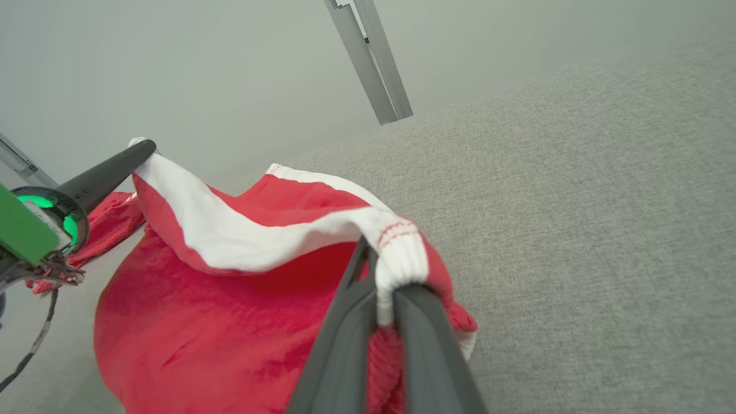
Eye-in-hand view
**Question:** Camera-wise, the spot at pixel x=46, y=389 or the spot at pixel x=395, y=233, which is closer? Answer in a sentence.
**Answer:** Between the spot at pixel x=46, y=389 and the spot at pixel x=395, y=233, the one closer to the camera is the spot at pixel x=395, y=233.

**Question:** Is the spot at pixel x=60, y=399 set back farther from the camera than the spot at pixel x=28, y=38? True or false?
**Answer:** false

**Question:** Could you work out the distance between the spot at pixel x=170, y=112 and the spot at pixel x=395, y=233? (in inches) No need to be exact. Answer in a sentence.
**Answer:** As the crow flies, the spot at pixel x=170, y=112 to the spot at pixel x=395, y=233 is 33 inches.

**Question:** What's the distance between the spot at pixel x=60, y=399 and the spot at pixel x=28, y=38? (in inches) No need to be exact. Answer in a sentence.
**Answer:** Going straight from the spot at pixel x=60, y=399 to the spot at pixel x=28, y=38 covers 33 inches.

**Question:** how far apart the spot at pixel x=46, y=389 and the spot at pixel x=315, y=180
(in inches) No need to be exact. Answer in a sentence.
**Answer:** As the crow flies, the spot at pixel x=46, y=389 to the spot at pixel x=315, y=180 is 11 inches.

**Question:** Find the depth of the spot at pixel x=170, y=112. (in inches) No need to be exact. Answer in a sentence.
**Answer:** From the lens, the spot at pixel x=170, y=112 is about 29 inches away.

